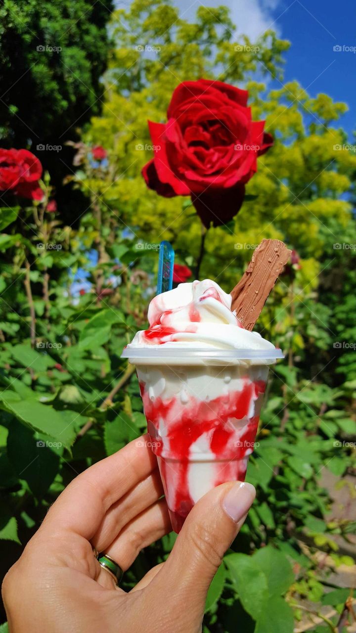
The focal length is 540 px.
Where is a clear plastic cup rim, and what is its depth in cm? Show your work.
Pixel: (200, 354)
Endpoints: (122, 353), (283, 354)
Apparent size = sqrt((283 - 122)**2 + (354 - 353)**2) = 161 px
True size ~ 7.8 cm
Depth = focal length * true size / apparent size = 540 * 7.8 / 161 = 26.2 cm
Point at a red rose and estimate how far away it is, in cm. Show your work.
Pixel: (206, 149)
Endpoints: (202, 222), (213, 81)
Apparent size = sqrt((213 - 202)**2 + (222 - 81)**2) = 141 px
True size ~ 9.8 cm
Depth = focal length * true size / apparent size = 540 * 9.8 / 141 = 37.5 cm
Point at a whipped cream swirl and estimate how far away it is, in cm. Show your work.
Pixel: (197, 321)
Endpoints: (149, 316), (272, 343)
Apparent size = sqrt((272 - 149)**2 + (343 - 316)**2) = 126 px
True size ~ 6.5 cm
Depth = focal length * true size / apparent size = 540 * 6.5 / 126 = 27.9 cm
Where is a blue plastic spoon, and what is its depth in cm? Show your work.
Pixel: (165, 267)
Endpoints: (164, 292), (166, 242)
Apparent size = sqrt((166 - 164)**2 + (292 - 242)**2) = 50 px
True size ~ 3.0 cm
Depth = focal length * true size / apparent size = 540 * 3.0 / 50 = 32.4 cm
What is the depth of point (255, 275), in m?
0.308
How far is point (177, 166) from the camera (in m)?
0.372
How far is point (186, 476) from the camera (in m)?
0.289
